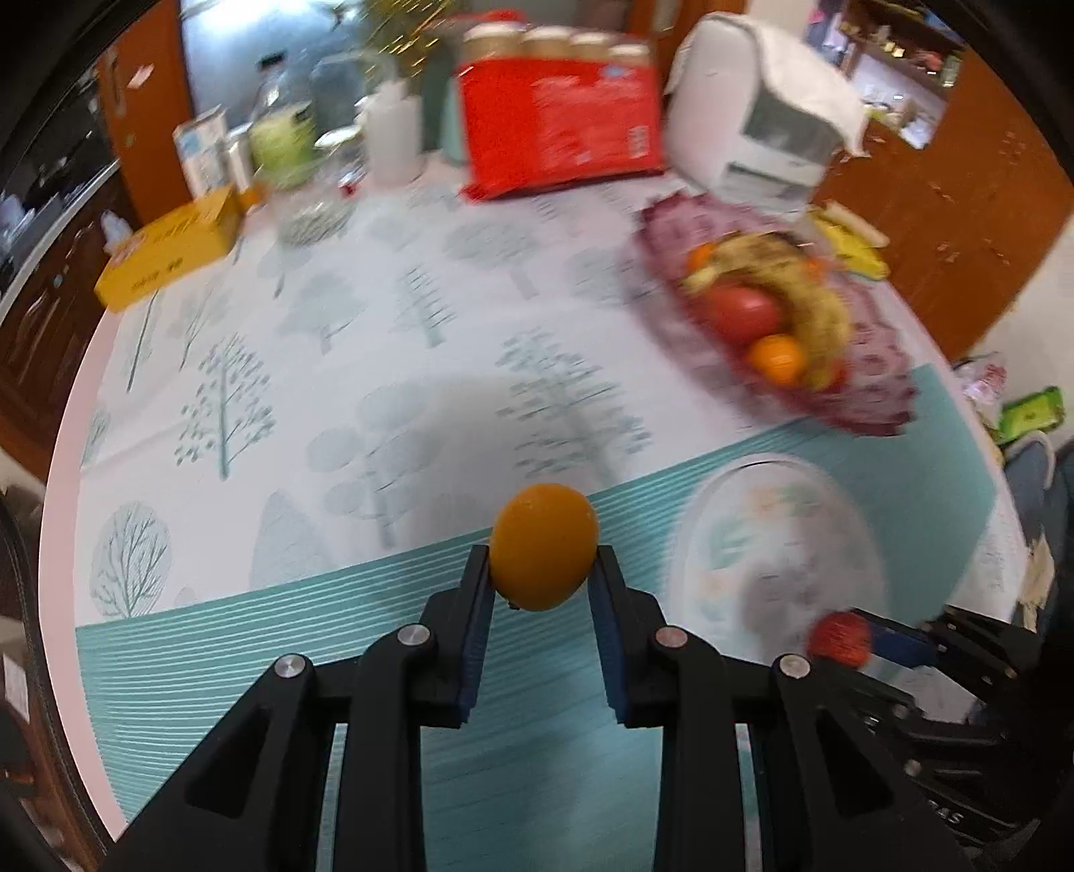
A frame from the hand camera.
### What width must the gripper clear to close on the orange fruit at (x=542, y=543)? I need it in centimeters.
2.8 cm

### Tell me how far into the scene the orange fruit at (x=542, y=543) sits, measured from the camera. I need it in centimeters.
10.4 cm

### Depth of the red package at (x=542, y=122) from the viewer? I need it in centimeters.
31.7 cm

